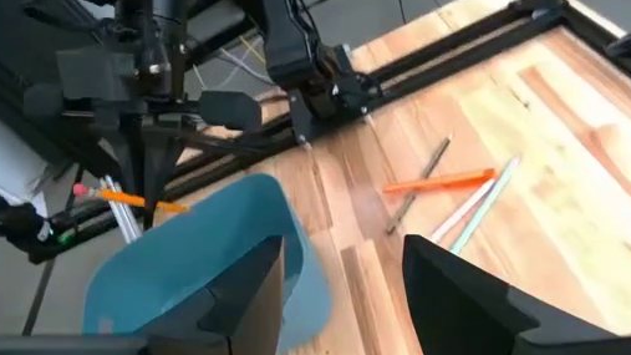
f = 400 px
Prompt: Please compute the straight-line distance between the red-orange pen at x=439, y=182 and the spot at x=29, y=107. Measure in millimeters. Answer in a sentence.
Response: From the red-orange pen at x=439, y=182 to the spot at x=29, y=107 it is 439 millimeters.

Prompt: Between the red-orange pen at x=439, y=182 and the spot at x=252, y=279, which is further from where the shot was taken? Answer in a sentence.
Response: When the spot at x=252, y=279 and the red-orange pen at x=439, y=182 are compared by camera distance, the farther is the red-orange pen at x=439, y=182.

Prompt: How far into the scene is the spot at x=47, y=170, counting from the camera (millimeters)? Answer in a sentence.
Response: The distance between the lens and the spot at x=47, y=170 is 2981 millimeters.

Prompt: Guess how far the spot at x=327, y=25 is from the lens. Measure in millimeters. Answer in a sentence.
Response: The image puts the spot at x=327, y=25 at a depth of 2615 millimeters.

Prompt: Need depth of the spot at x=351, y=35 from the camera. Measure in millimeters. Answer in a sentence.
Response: Relative to the camera, the spot at x=351, y=35 sits at a depth of 2426 millimeters.

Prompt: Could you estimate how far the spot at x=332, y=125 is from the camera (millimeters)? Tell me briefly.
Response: The depth of the spot at x=332, y=125 is 653 millimeters.

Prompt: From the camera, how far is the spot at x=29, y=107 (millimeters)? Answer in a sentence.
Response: The camera sees the spot at x=29, y=107 at a depth of 317 millimeters.

